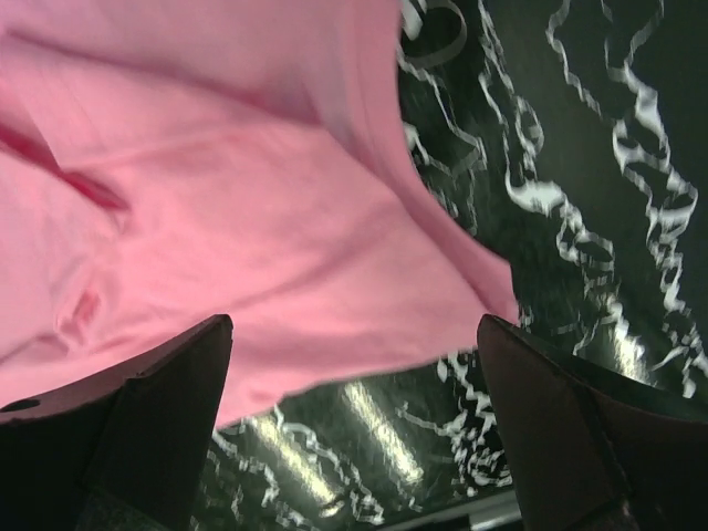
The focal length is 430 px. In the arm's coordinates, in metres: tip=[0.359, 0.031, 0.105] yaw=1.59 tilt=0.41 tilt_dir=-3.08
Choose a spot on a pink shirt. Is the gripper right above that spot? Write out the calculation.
Pink shirt: pixel (205, 160)
Where the gripper would land: (358, 231)
Gap right in the picture ≈ -0.073 m
Gap up in the picture ≈ 0.038 m
Picture right, in the arm's axes = (cos(yaw), sin(yaw)) = (cos(1.59), sin(1.59)) = (-0.019, 1.000)
Picture up, in the arm's axes = (-sin(yaw), cos(yaw)) = (-1.000, -0.019)
Move = gap right · picture right + gap up · picture up = -0.073 · (-0.019, 1.000) + 0.038 · (-1.000, -0.019) = (-0.037, -0.074) m
Target = tip + move = (0.359, 0.031) + (-0.037, -0.074) = (0.322, -0.043) m
Length of the move = √((-0.037)² + (-0.074)²) = 0.083 m
Lined up (within 0.02 m)? 0.083 ≥ 0.02, so no
